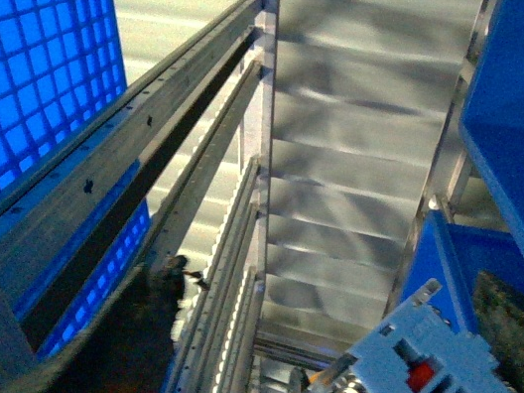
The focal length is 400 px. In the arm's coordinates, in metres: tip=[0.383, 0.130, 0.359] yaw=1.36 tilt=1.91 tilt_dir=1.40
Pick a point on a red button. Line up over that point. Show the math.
Red button: pixel (423, 380)
Going straight down, the gripper lands at: (422, 305)
Error right in the picture ≈ -0.018 m
Error up in the picture ≈ 0.002 m
Picture right, in the arm's axes = (cos(yaw), sin(yaw)) = (cos(1.36), sin(1.36)) = (0.209, 0.978)
Picture up, in the arm's axes = (-sin(yaw), cos(yaw)) = (-0.978, 0.209)
Move = error right · picture right + error up · picture up = -0.018 · (0.209, 0.978) + 0.002 · (-0.978, 0.209) = (-0.006, -0.017) m
Goal = tip + move = (0.383, 0.130) + (-0.006, -0.017) = (0.377, 0.113) m
Length of the move = √((-0.006)² + (-0.017)²) = 0.018 m
Lined up before moving (within 0.02 m)? 0.018 < 0.02, so yes
